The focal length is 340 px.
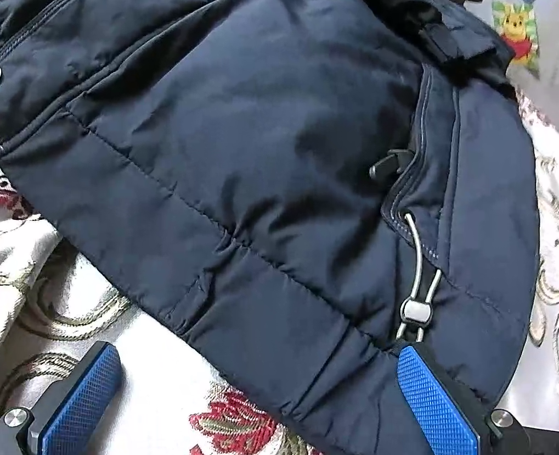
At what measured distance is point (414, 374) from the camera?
0.099 metres

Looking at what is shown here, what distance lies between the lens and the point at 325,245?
13.7 centimetres

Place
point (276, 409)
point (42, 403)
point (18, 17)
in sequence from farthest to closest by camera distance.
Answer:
point (18, 17)
point (276, 409)
point (42, 403)

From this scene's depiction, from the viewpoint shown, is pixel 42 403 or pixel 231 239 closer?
pixel 42 403

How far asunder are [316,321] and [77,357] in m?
0.089

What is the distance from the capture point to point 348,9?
0.199 meters

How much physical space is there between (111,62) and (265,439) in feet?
0.570

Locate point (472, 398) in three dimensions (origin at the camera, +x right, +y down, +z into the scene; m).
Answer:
(0.056, 0.046, 0.075)

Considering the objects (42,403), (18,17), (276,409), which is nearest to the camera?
(42,403)

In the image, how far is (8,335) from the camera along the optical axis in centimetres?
9.3

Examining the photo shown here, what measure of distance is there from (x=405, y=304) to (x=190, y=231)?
0.288 ft

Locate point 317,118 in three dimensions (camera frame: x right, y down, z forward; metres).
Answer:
(0.018, -0.050, 0.152)

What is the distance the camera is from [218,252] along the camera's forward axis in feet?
0.407

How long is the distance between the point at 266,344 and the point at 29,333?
9.0cm

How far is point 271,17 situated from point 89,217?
5.72 inches

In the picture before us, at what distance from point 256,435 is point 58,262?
4.01 inches

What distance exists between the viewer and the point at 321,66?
16.5 centimetres

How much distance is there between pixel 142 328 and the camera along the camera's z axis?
113mm

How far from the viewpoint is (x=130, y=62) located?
13.1cm

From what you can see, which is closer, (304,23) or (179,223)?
(179,223)

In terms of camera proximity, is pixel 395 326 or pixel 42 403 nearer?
pixel 42 403

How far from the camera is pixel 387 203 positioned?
0.157 m

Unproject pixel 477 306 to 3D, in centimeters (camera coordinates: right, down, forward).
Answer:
(9.3, 3.5, 13.5)
